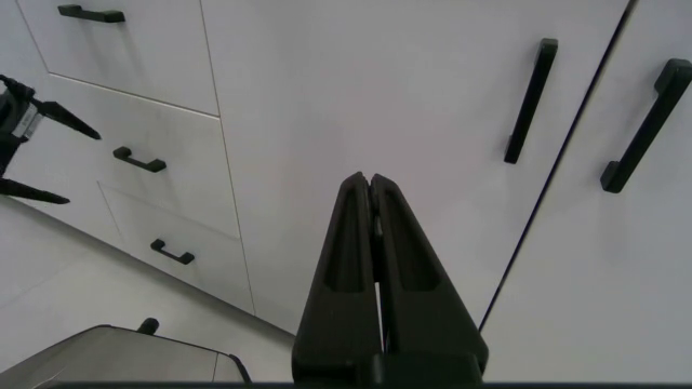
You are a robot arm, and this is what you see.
<question>How far does the camera sit from point column 140, row 198? Write numbers in words.</question>
<answer>Sixty-six centimetres.</answer>
<question>Is point column 497, row 132 nearer the camera than point column 158, row 199, or is it the reverse?</question>
<answer>Point column 497, row 132.</answer>
<question>which is nearer, point column 562, row 101 or point column 300, row 270</question>
<answer>Point column 562, row 101.</answer>
<question>Work out how far point column 212, row 314 is from the camera's viewpoint. Write numbers in words.</question>
<answer>Eighty-one centimetres.</answer>
<question>Point column 47, row 143 — depth? Write numbers in words.</question>
<answer>Seventy-two centimetres.</answer>
<question>Quick check: how far is point column 47, row 143 from point column 562, row 101? Write numbers in words.</question>
<answer>Ninety-one centimetres.</answer>
